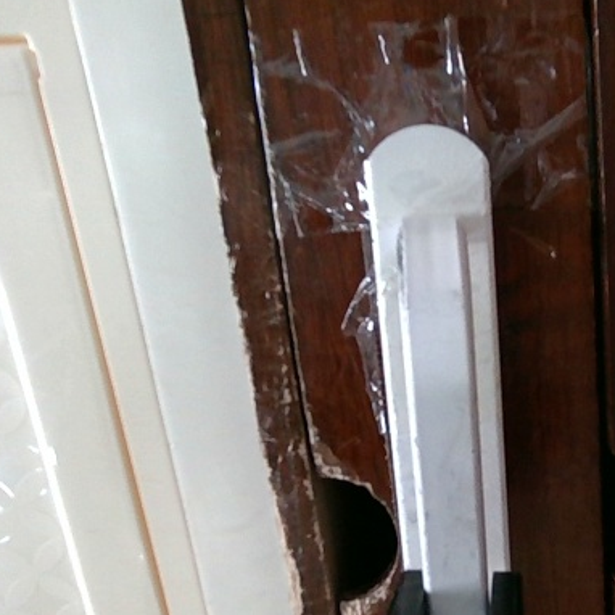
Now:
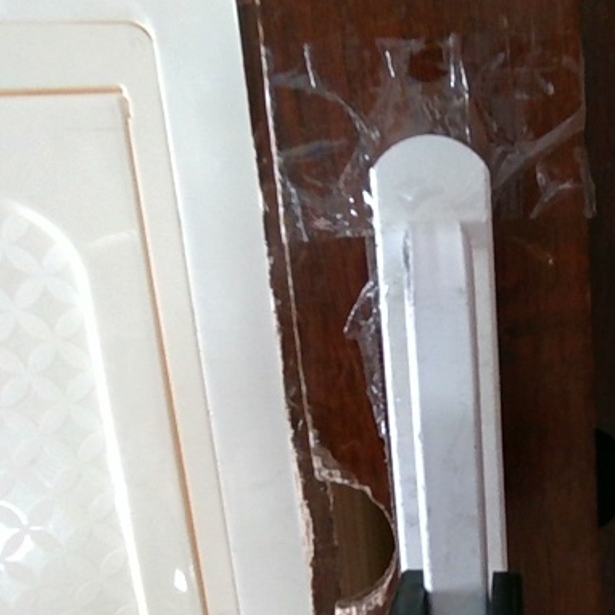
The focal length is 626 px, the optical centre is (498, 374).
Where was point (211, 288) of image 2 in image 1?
[162, 296]
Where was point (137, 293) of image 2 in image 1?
[70, 303]
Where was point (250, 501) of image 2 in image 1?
[224, 547]
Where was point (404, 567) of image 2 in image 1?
moved
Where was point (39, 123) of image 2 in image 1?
out of view
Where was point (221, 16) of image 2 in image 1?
out of view
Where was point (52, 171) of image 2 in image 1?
out of view
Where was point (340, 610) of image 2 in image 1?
out of view
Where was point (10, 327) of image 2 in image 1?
out of view
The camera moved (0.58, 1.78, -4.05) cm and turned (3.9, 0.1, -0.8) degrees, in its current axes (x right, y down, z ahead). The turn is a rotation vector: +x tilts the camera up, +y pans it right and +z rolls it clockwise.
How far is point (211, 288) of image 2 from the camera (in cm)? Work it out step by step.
Match in image 1: (162, 296)
Lens distortion: small
Without the rotation = (162, 296) rotated by (-3.9, -0.1, 0.8) degrees = (164, 334)
Shift in x = 164 - 211 = -47 px
Pixels from centre = 164 - 498 = -334 px
Depth = (focal length * move right - pixels from centre * move ahead) / shift = (626 * 0.58 - (-334) * (-4.05)) / (-47) = (363.08 - 1352.7) / (-47) = -989.62 / (-47) = 21.1 cm
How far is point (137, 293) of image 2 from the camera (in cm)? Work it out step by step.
Match in image 1: (70, 303)
Lens distortion: small
Without the rotation = (70, 303) rotated by (-3.9, -0.1, 0.8) degrees = (72, 340)
Shift in x = 72 - 137 = -65 px
Pixels from centre = 72 - 498 = -426 px
Depth = (focal length * move right - pixels from centre * move ahead) / shift = (626 * 0.58 - (-426) * (-4.05)) / (-65) = (363.08 - 1725.3) / (-65) = -1362.22 / (-65) = 21.0 cm
